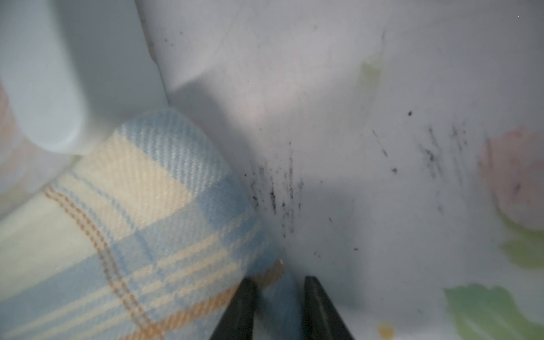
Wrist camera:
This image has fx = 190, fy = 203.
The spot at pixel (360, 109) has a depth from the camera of 3.5 inches.
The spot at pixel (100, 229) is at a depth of 3.6 inches.
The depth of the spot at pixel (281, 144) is 3.8 inches.
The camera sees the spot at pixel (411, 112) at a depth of 3.4 inches.
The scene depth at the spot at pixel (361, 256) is 3.6 inches.
